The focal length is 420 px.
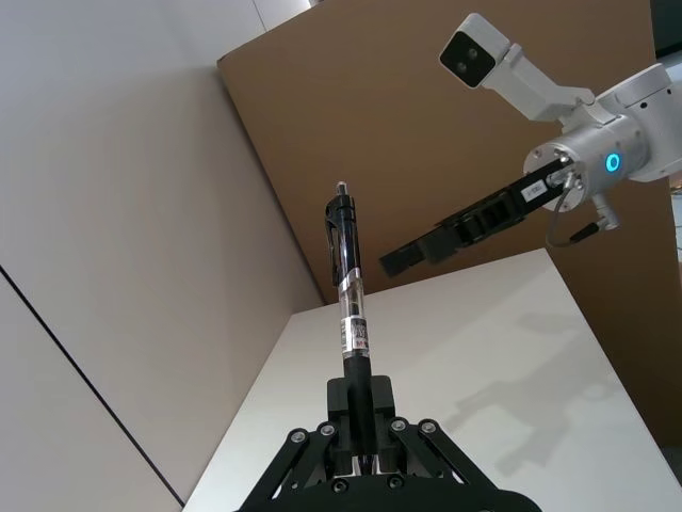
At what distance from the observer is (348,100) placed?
0.752 m

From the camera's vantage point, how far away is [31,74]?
0.458 metres

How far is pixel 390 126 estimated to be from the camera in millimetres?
753

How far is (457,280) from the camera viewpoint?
2.396ft

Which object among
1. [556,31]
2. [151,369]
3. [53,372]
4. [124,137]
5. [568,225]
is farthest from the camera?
[568,225]

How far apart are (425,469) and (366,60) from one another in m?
0.702

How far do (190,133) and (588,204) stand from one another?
700 millimetres

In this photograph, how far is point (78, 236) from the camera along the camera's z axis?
1.510ft

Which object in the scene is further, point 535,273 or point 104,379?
point 535,273

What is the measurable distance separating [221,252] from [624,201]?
68.8 centimetres

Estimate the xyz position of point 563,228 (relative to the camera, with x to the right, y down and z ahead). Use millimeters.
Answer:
(406, -38, 770)

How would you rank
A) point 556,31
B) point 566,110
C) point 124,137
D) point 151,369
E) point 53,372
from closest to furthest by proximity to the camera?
point 566,110
point 53,372
point 151,369
point 124,137
point 556,31

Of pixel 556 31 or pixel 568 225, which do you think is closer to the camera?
pixel 556 31

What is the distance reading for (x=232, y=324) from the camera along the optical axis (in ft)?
2.188

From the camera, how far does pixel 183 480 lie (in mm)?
501

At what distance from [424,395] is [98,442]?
1.172ft

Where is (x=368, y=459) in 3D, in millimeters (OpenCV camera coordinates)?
(9, 78, 155)

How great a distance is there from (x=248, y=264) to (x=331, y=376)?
256mm

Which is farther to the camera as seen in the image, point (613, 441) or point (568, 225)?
point (568, 225)

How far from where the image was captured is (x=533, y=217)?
0.761m

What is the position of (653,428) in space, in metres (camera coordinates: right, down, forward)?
(0.658, 0.378, 0.881)

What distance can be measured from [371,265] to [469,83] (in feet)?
1.849

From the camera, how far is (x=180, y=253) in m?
0.601
